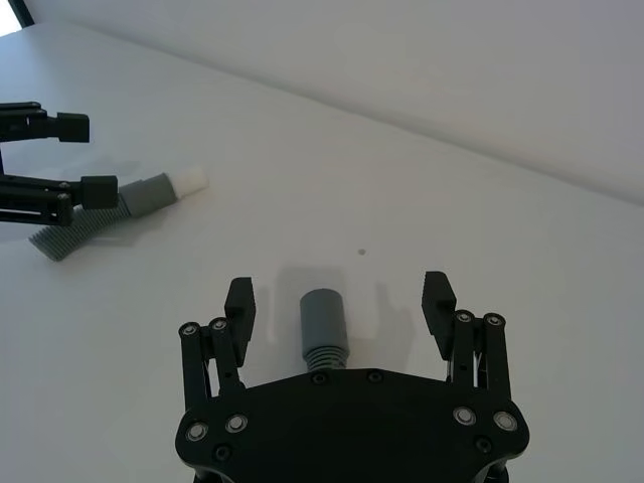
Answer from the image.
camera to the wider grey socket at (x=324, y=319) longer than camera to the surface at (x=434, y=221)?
no
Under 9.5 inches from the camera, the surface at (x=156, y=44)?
no
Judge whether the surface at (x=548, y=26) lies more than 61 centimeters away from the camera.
no
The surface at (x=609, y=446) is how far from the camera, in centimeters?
20.9
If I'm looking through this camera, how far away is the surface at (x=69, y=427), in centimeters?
21.6
